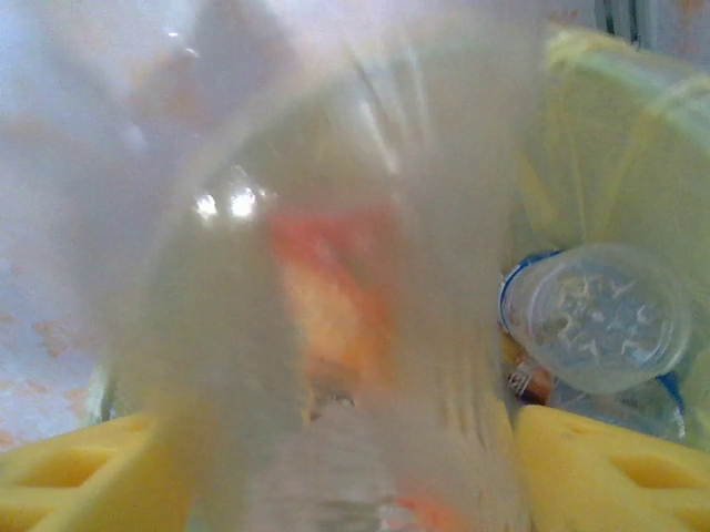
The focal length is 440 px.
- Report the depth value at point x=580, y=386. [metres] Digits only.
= 0.181
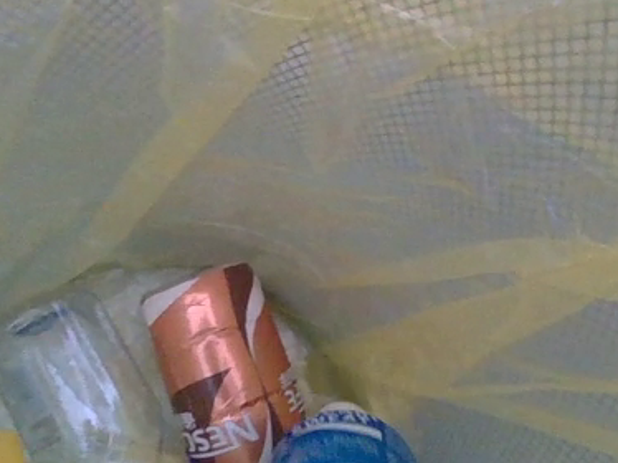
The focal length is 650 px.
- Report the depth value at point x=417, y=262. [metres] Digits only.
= 0.210
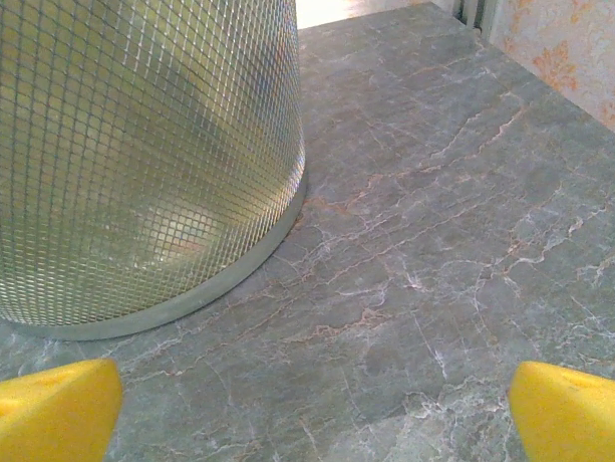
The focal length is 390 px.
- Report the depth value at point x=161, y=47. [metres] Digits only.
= 0.120
